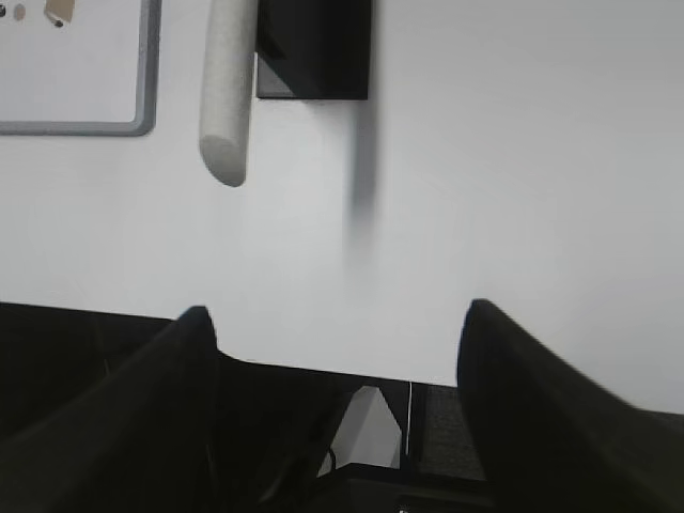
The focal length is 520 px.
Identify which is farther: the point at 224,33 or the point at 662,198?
the point at 662,198

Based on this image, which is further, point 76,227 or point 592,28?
point 76,227

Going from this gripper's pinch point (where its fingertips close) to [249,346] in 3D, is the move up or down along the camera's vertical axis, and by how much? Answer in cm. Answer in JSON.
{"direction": "down", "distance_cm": 5.2}

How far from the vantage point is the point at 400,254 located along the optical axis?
355mm

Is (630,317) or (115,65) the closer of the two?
(630,317)

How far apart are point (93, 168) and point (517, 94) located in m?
0.308

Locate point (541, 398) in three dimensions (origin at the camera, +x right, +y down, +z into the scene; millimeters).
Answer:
(30, 25, 80)

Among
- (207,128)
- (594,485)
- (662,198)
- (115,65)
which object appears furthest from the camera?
(115,65)

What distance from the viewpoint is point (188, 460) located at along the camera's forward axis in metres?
0.101

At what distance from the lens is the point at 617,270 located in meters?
0.333

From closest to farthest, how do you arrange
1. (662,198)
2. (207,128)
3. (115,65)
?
(207,128), (662,198), (115,65)

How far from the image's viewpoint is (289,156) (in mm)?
370

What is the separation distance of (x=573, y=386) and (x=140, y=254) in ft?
1.167

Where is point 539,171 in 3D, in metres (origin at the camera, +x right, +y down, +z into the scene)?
(0.126, -0.042, 0.342)

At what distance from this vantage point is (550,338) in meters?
0.339

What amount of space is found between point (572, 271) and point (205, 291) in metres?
0.249

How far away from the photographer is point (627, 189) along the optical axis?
1.091ft

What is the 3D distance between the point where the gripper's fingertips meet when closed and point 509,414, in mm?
42

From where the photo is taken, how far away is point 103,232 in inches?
15.43

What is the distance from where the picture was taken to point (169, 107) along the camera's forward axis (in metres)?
0.386

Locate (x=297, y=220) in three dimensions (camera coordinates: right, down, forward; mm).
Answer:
(-33, -11, 368)

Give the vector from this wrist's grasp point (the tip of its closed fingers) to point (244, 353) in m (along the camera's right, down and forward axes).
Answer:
(-0.070, 0.057, 0.251)

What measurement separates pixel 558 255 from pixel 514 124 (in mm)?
90

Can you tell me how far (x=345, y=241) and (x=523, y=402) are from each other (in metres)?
0.278

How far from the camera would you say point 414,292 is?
353 mm

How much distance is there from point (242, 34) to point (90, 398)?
0.180 metres

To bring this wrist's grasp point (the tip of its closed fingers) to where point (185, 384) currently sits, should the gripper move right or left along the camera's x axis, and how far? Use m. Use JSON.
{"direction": "left", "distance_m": 0.028}
